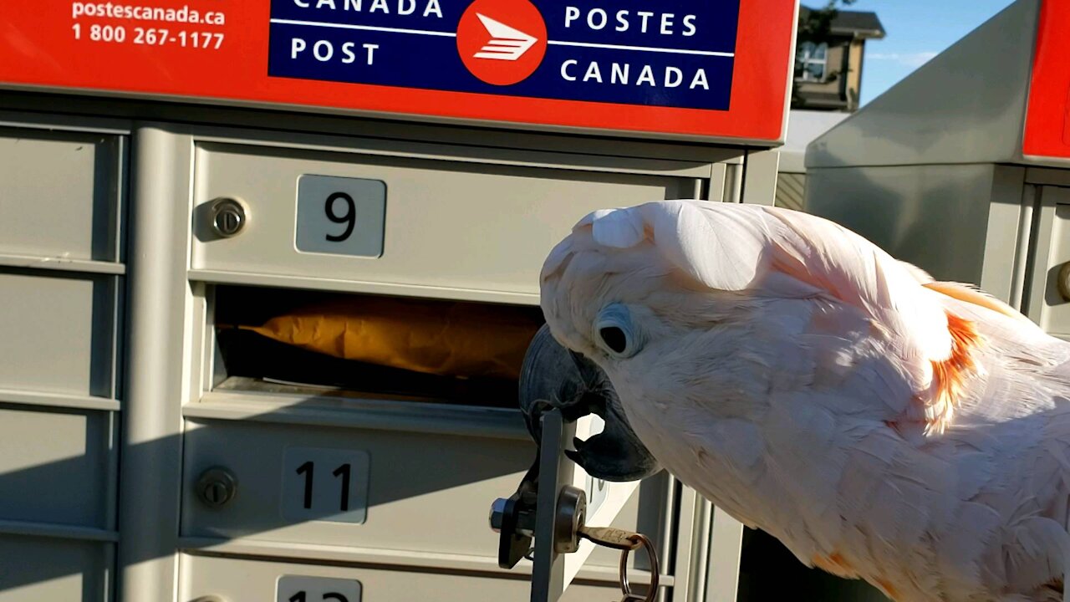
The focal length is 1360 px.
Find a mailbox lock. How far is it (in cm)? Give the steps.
Pixel: (569, 519)
Endpoints: (564, 553), (573, 487)
Size in the image = sqrt((573 - 564)^2 + (553 - 487)^2) = 67 px
Actual size ≈ 3.2 cm
Distance from the camera = focal length * actual size / size in the image = 1360 * 3.2 / 67 = 65.0 cm
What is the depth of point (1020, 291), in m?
0.793
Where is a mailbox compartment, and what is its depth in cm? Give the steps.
Pixel: (401, 214)
Endpoints: (196, 218), (692, 193)
Size in the image = sqrt((692 - 196)^2 + (218 - 193)^2) = 497 px
Actual size ≈ 28.6 cm
Distance from the camera = focal length * actual size / size in the image = 1360 * 28.6 / 497 = 78.3 cm
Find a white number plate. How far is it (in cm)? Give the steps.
Pixel: (325, 485)
Endpoints: (282, 482), (367, 487)
Size in the image = sqrt((367 - 282)^2 + (487 - 482)^2) = 85 px
Actual size ≈ 5.0 cm
Distance from the camera = focal length * actual size / size in the image = 1360 * 5.0 / 85 = 80.0 cm
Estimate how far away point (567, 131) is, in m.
0.760
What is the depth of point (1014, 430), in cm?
58.2
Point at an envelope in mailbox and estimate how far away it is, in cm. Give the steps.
Pixel: (412, 334)
Endpoints: (239, 327), (530, 342)
Size in the image = sqrt((530 - 239)^2 + (342 - 327)^2) = 291 px
Actual size ≈ 17.9 cm
Distance from the camera = focal length * actual size / size in the image = 1360 * 17.9 / 291 = 83.7 cm
